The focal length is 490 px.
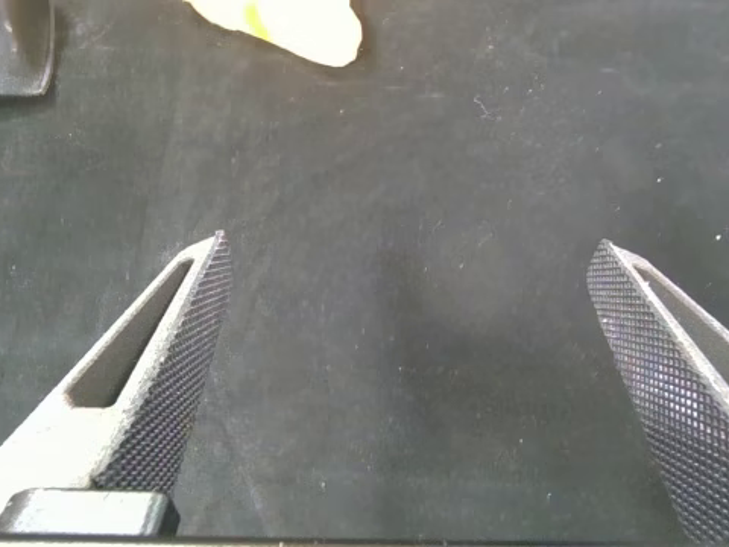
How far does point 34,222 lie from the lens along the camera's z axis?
0.225 m

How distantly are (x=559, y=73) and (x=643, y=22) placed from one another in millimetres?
64

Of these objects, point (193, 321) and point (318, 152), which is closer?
point (193, 321)

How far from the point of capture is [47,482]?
2.72 inches

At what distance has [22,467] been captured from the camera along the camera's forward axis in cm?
7.1

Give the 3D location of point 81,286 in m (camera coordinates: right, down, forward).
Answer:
(-0.121, 0.006, 0.212)

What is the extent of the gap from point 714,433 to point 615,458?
0.114 meters

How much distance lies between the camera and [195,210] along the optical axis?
0.225 m

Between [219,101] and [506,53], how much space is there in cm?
15.1

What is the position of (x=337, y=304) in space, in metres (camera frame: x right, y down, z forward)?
(-0.011, 0.013, 0.206)

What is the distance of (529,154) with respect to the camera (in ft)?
0.767

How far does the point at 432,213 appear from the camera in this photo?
8.75 inches

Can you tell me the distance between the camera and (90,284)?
0.696 ft

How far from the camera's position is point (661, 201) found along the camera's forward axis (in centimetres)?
22.3

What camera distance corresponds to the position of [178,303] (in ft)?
0.329

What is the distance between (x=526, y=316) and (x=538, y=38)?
159 mm

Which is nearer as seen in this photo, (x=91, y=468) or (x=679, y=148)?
(x=91, y=468)

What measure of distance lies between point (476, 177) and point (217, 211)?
4.71 inches

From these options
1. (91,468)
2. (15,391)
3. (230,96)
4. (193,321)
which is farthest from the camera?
(230,96)

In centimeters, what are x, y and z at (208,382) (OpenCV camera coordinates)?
(-6.1, 4.2, 19.3)

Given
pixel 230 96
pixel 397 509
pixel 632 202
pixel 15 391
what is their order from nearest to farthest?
pixel 397 509
pixel 15 391
pixel 632 202
pixel 230 96

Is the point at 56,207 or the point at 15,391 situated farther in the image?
the point at 56,207

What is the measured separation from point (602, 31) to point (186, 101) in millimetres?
224
